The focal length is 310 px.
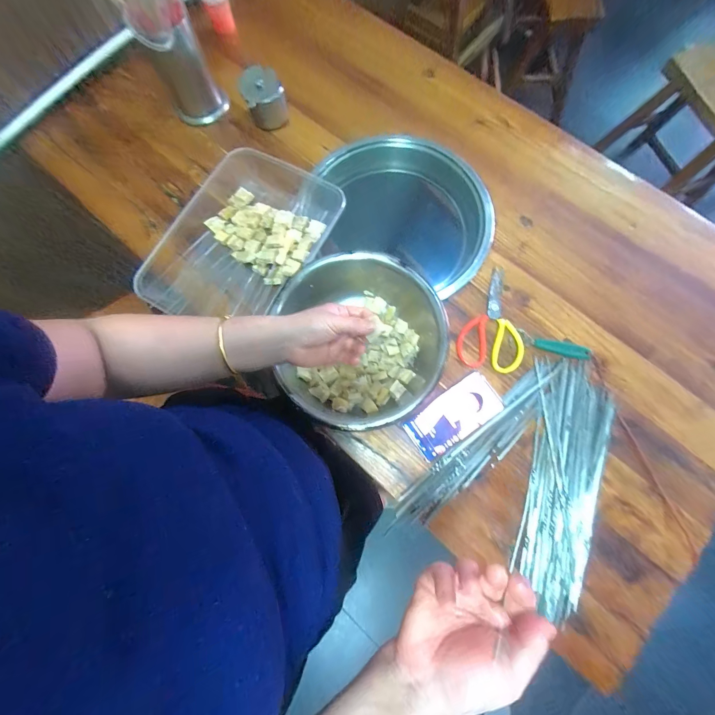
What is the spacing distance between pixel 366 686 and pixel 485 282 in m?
0.573

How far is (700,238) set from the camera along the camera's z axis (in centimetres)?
59.3

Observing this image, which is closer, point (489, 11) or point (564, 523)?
point (564, 523)

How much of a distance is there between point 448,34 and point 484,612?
1.623 m

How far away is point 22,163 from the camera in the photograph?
0.713 meters

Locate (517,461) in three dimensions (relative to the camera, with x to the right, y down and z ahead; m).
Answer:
(0.264, 0.172, 0.512)

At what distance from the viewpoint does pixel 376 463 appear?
0.521 metres

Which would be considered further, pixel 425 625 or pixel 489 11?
pixel 489 11

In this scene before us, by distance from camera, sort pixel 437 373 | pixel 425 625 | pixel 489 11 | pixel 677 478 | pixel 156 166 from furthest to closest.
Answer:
1. pixel 489 11
2. pixel 156 166
3. pixel 677 478
4. pixel 437 373
5. pixel 425 625

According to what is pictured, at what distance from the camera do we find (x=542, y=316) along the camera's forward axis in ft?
1.852

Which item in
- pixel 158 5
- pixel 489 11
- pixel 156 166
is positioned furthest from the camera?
pixel 489 11

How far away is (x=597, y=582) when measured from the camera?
1.565 ft

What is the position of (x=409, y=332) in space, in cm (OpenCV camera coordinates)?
(9.2, -4.5, 55.2)

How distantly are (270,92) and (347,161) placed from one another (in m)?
0.197

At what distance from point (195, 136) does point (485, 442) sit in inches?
33.87

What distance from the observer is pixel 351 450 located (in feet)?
1.716

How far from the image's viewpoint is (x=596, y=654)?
45.3cm

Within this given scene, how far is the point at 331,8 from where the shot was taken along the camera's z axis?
666mm

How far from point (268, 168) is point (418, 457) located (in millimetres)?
618

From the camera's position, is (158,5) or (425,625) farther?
(158,5)

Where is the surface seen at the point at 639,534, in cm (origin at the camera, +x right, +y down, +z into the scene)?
(43.8, 27.5, 48.1)

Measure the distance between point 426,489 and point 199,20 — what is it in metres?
1.177

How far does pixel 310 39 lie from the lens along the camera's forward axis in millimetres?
783
